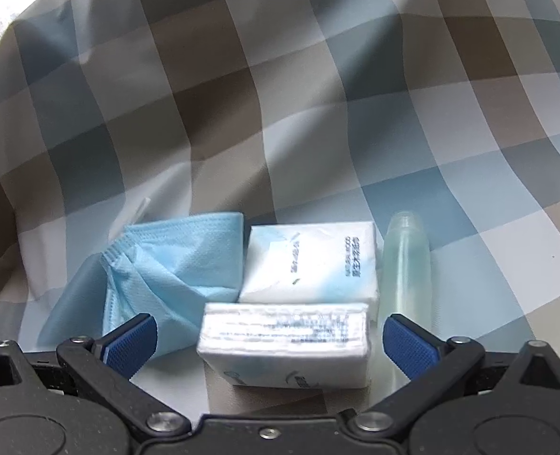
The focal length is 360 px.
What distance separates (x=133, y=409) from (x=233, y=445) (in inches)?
0.88

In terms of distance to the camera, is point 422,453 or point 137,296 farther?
point 137,296

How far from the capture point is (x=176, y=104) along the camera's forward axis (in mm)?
251

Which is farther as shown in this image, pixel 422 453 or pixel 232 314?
pixel 232 314

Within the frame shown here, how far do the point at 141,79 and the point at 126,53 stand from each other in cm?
2.6

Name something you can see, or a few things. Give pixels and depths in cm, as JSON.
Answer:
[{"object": "small white tissue pack", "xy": [285, 343], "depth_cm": 13.7}, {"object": "pale translucent tube", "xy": [403, 263], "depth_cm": 18.0}, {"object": "crumpled blue face mask", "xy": [169, 268], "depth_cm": 17.7}]

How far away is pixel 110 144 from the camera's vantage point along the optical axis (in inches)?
10.11

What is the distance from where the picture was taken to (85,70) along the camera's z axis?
0.755ft

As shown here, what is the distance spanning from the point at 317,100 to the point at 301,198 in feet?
0.22

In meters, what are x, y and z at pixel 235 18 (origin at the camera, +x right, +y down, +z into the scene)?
(-0.033, -0.159, 0.235)

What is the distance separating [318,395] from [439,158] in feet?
0.60

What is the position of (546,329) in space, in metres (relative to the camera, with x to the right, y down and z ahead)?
(0.153, 0.057, 0.154)

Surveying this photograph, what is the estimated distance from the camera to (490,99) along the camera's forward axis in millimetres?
245

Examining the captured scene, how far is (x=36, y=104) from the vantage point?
9.17 inches

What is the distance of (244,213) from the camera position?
227mm

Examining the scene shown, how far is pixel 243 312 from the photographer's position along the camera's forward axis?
0.492ft

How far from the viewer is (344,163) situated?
0.24m

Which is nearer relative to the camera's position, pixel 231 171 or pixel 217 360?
pixel 217 360
